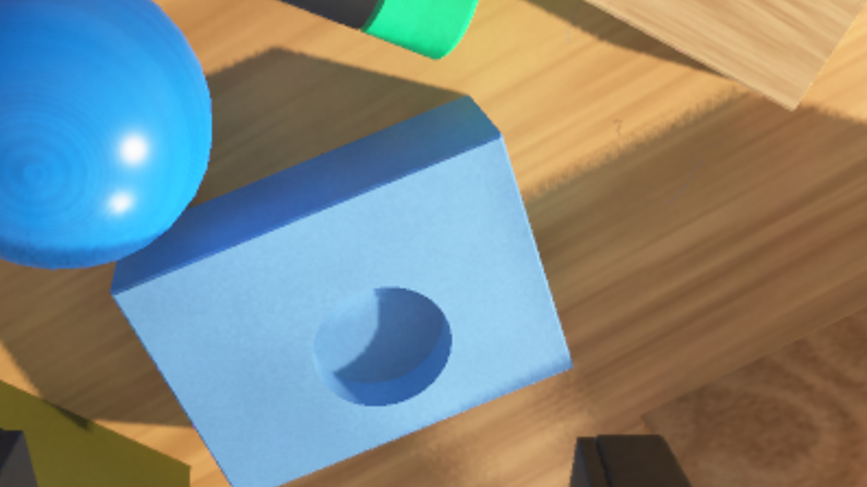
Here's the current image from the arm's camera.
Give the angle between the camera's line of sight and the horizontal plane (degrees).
61°.
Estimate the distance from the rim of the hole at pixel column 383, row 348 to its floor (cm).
0.7 centimetres.
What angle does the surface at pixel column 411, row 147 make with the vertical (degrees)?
0°.
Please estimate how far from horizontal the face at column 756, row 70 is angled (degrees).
0°.
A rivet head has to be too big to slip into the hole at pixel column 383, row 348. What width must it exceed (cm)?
2.5 centimetres.
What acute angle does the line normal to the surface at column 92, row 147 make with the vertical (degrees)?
23°.
